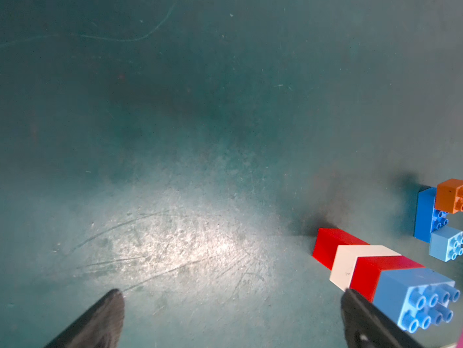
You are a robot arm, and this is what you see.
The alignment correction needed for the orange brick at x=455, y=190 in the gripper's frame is 25.9 centimetres to the right and 3.5 centimetres down.
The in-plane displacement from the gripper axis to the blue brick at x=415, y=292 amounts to 12.1 centimetres to the right and 3.9 centimetres down.
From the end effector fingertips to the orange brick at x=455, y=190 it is 30.7 centimetres.
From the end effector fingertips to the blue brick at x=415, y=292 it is 13.2 centimetres.
